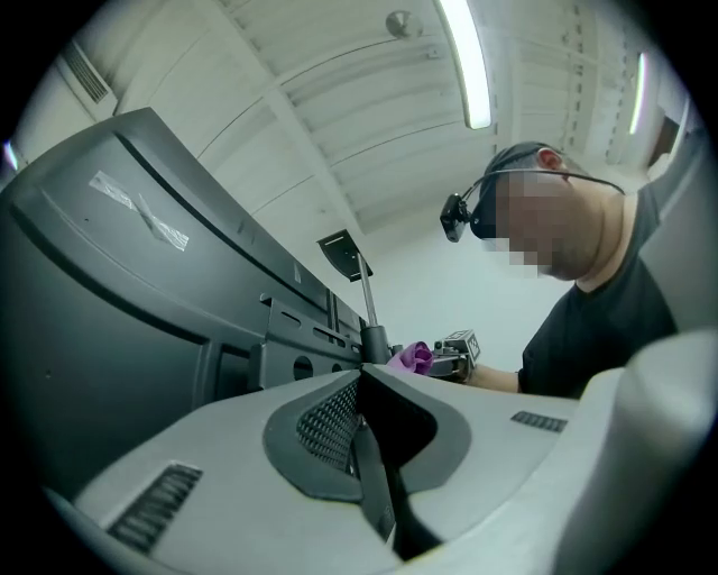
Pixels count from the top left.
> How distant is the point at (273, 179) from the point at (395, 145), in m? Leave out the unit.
1.100
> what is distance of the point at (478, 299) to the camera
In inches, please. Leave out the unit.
43.7
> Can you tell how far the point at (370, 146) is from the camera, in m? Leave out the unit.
1.170
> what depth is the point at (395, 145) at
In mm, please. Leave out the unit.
1179
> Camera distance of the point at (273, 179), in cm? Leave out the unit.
124.7
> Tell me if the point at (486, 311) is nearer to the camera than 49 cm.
No
